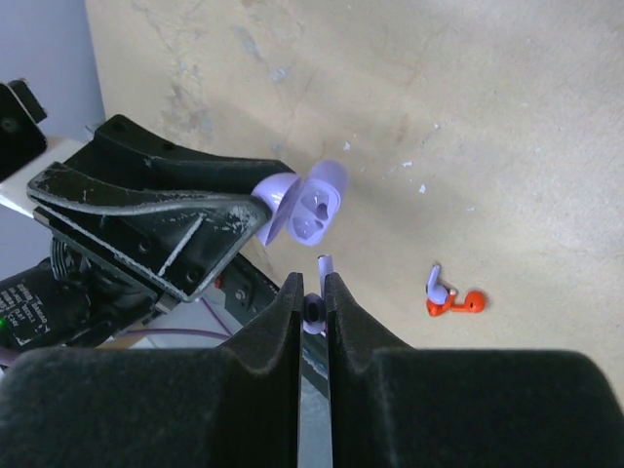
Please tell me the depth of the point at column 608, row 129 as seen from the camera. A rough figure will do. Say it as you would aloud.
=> eight inches
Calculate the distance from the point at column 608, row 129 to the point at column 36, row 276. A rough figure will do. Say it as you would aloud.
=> fourteen inches
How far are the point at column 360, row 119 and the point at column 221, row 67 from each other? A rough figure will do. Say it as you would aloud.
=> six inches
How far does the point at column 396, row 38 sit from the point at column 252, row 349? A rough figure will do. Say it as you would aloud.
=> nine inches
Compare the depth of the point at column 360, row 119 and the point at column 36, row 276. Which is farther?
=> the point at column 360, row 119
